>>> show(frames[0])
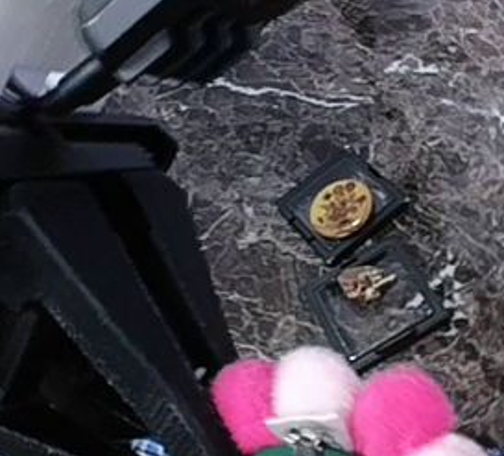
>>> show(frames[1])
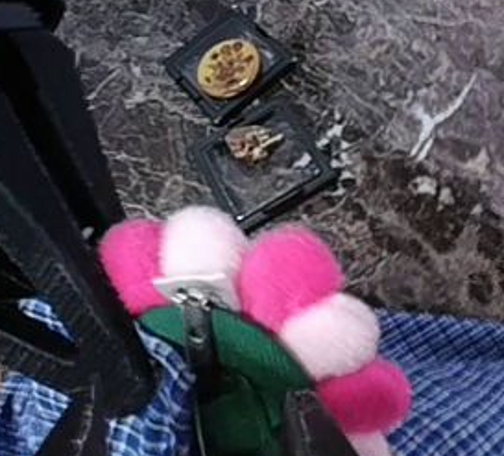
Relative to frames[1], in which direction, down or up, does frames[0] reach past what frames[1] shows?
up
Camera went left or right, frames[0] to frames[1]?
right
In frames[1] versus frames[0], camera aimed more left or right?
right
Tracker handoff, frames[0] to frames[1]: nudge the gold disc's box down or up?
up
